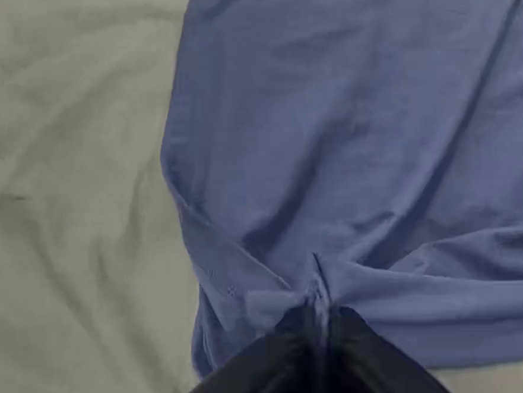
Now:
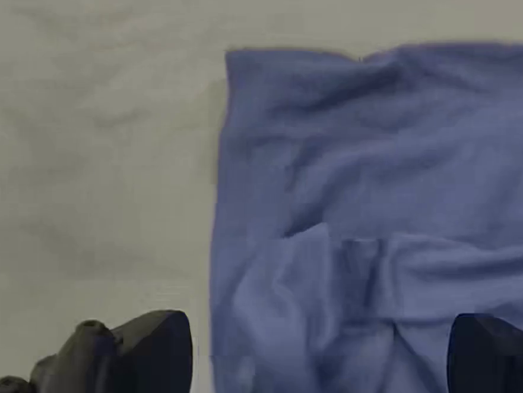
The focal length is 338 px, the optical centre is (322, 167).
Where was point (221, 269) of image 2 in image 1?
[199, 10]
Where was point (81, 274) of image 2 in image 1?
[95, 27]
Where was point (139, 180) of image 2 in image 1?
out of view
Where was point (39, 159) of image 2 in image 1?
out of view
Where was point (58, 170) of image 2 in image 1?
out of view
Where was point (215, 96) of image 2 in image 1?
out of view
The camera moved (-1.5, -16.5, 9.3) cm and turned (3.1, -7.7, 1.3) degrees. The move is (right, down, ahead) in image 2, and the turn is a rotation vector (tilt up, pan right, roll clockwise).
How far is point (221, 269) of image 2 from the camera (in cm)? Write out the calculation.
Same point in image 1: (199, 10)
Lens distortion: too large to triangulate
Estimated depth ≈ 16.7 cm
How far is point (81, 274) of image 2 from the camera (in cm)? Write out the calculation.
Same point in image 1: (95, 27)
Lens distortion: too large to triangulate
Estimated depth ≈ 16.4 cm
